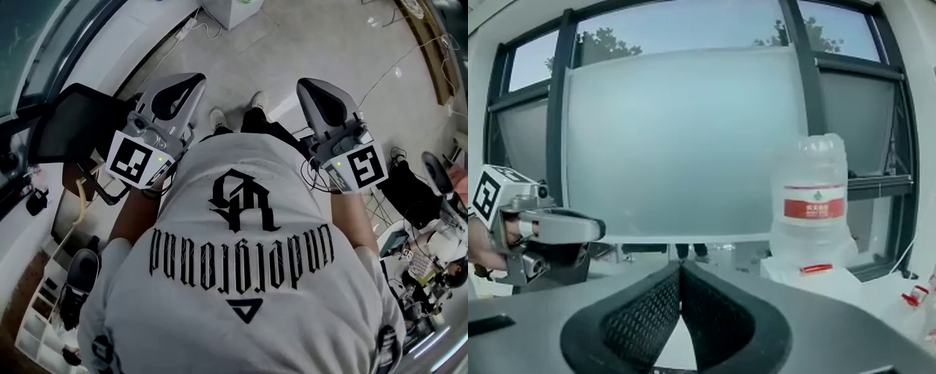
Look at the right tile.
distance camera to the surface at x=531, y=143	114.4 cm
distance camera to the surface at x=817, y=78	104.7 cm
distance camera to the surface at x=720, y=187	120.4 cm
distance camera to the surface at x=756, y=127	116.1 cm
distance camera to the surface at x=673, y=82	111.5 cm
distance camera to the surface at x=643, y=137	115.9 cm
